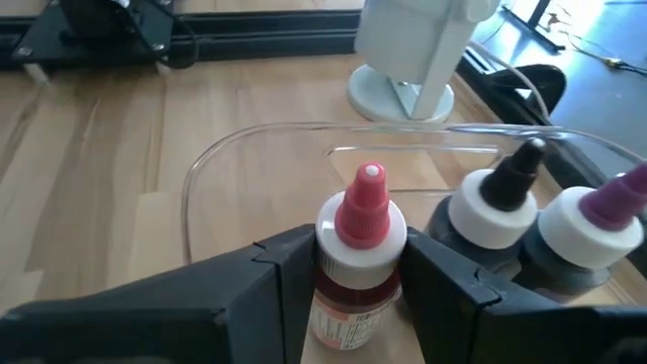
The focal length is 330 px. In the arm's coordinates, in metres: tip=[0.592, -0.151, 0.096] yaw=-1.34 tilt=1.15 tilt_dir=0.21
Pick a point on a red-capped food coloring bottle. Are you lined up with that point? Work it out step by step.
Red-capped food coloring bottle: pixel (354, 257)
Where the gripper would land if it went straight down: (361, 239)
Gap right in the picture ≈ -0.004 m
Gap up in the picture ≈ -0.014 m
Picture right, in the arm's axes = (cos(yaw), sin(yaw)) = (cos(-1.34), sin(-1.34)) = (0.229, -0.973)
Picture up, in the arm's axes = (-sin(yaw), cos(yaw)) = (0.973, 0.229)
Move = gap right * picture right + gap up * picture up = -0.004 * (0.229, -0.973) + (-0.014) * (0.973, 0.229) = (-0.015, 0.001) m
Goal = tip + move = (0.592, -0.151) + (-0.015, 0.001) = (0.577, -0.150) m
Distance to move = sqrt((-0.015)^2 + 0.001^2) = 0.015 m
Lined up (within 0.02 m)? 0.015 < 0.02, so yes
